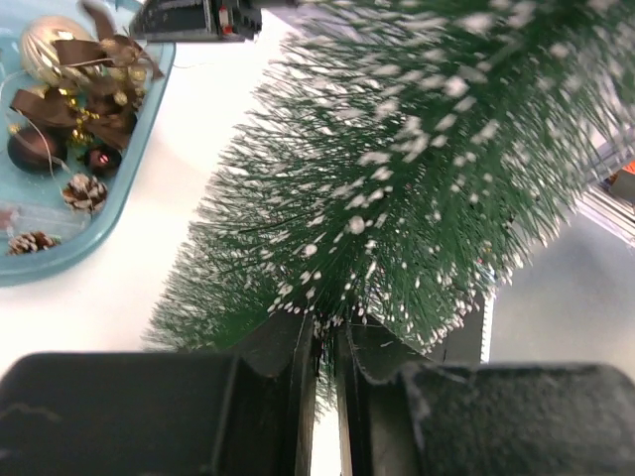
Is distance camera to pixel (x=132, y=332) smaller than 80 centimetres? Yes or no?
Yes
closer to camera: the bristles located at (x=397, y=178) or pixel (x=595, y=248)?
bristles located at (x=397, y=178)
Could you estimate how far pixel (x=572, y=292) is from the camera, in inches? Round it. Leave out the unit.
26
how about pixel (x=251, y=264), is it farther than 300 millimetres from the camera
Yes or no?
No
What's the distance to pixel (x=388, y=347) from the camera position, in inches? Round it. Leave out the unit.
3
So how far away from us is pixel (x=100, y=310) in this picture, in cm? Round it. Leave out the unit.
35
